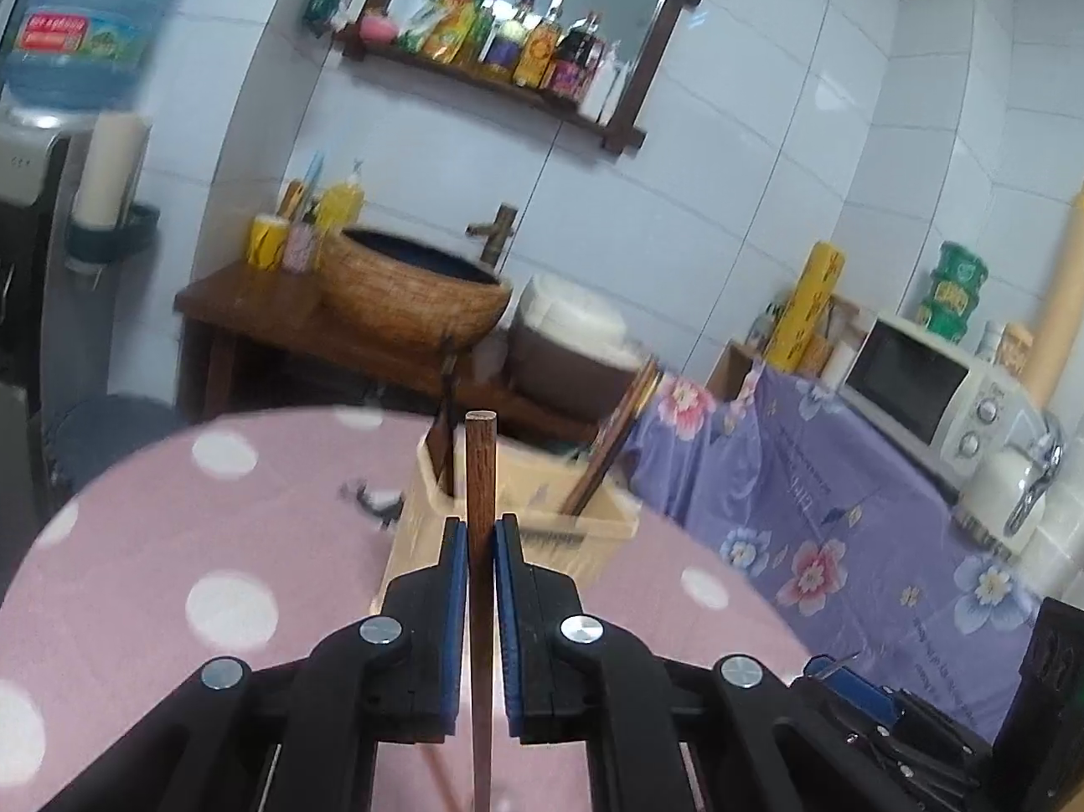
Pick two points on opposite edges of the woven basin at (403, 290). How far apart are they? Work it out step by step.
True size ≈ 33.7 cm
Edges: (321, 262), (495, 324)
Size in the image = √((495 − 321)² + (324 − 262)²) = 185 px
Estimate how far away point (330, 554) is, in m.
0.405
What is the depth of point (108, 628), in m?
0.246
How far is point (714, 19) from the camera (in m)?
0.963
